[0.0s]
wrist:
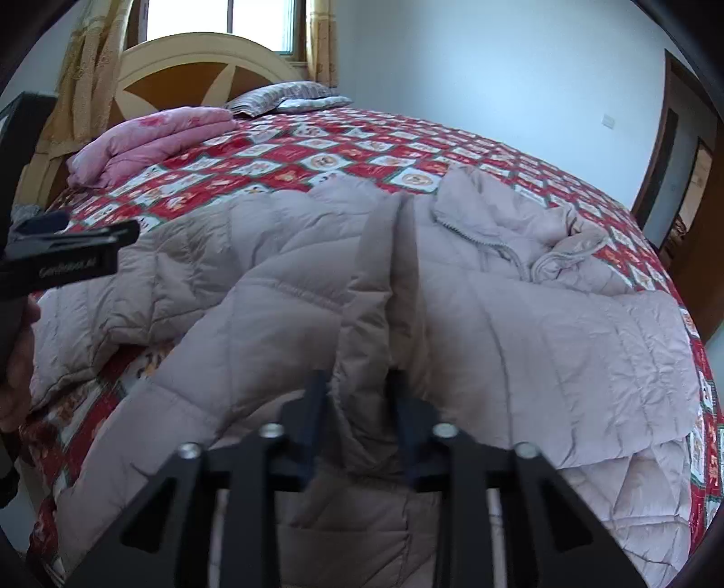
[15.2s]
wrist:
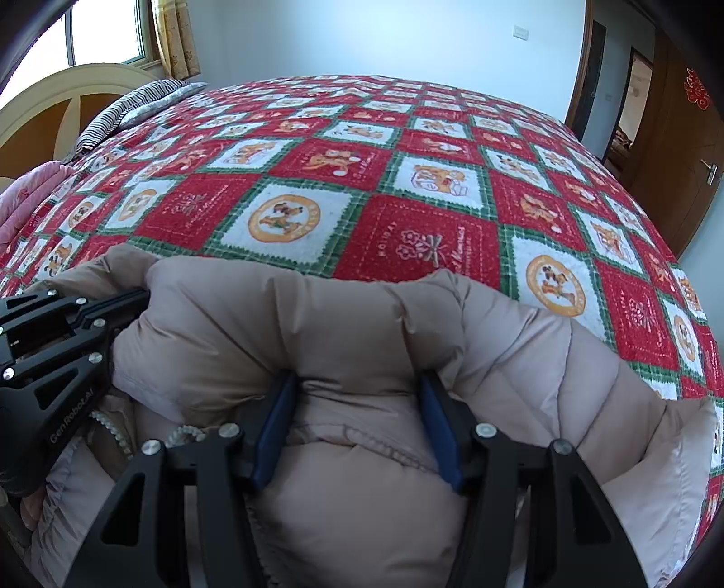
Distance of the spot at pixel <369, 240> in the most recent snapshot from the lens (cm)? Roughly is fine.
16 centimetres
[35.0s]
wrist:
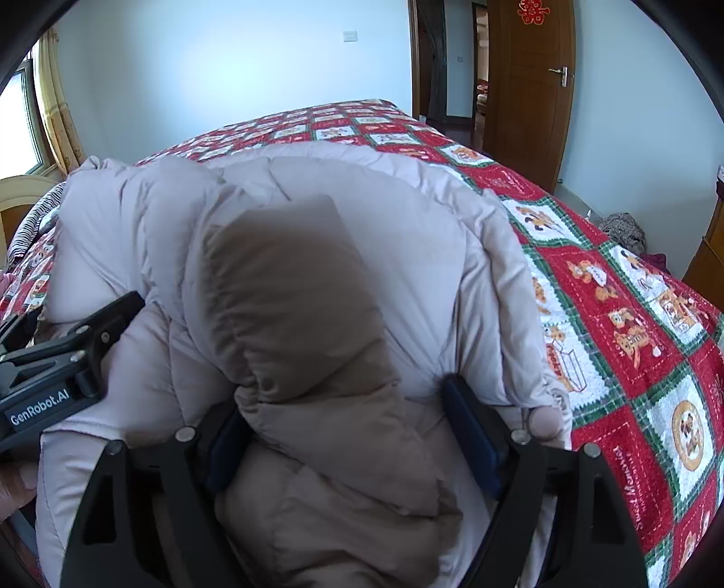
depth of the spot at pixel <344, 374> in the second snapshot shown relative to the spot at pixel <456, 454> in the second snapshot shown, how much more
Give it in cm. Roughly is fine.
3 centimetres
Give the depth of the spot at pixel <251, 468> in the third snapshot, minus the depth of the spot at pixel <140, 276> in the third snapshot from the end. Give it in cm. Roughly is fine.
-13 centimetres
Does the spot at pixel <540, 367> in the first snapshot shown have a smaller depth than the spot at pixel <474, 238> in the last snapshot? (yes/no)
No
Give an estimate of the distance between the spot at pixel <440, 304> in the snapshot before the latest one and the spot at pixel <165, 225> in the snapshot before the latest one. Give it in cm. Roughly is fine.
21 centimetres
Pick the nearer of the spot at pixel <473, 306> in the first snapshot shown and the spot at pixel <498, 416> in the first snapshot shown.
The spot at pixel <498, 416> in the first snapshot shown
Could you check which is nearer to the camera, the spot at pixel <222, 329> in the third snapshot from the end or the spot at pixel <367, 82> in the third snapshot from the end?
The spot at pixel <222, 329> in the third snapshot from the end
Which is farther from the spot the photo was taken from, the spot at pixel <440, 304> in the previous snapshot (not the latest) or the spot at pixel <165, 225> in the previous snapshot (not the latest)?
The spot at pixel <165, 225> in the previous snapshot (not the latest)
